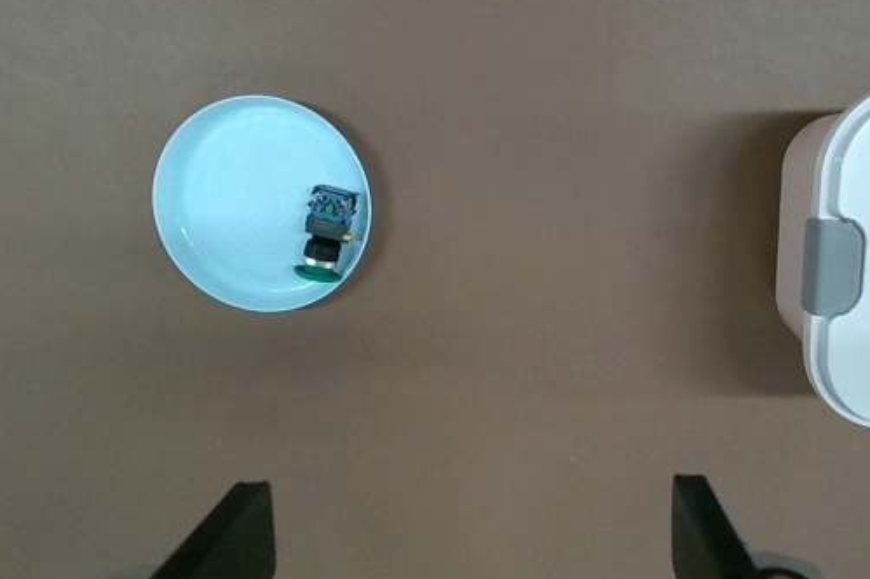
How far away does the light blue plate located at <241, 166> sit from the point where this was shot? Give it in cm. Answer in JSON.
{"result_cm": 58.3}
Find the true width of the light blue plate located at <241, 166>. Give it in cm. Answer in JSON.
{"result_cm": 18.4}
